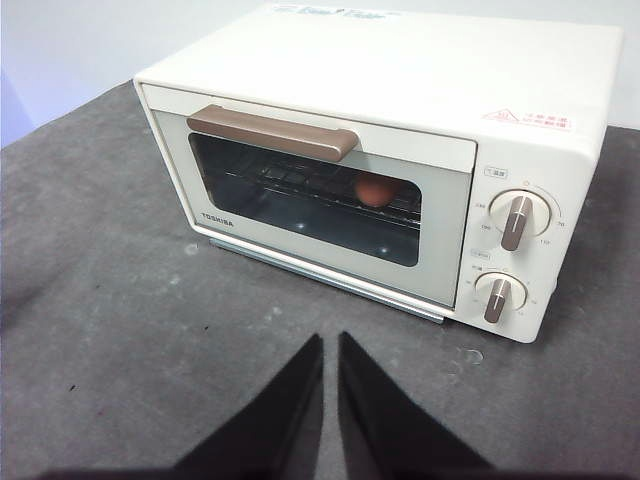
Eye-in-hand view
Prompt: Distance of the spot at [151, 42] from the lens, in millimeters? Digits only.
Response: 930

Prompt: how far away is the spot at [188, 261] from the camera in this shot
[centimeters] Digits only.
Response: 50.7

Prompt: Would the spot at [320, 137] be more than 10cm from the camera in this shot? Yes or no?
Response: Yes.

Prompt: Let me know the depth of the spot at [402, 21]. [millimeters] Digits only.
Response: 426

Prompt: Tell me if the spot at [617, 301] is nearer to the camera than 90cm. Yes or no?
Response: Yes.

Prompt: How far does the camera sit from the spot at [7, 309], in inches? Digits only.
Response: 18.7

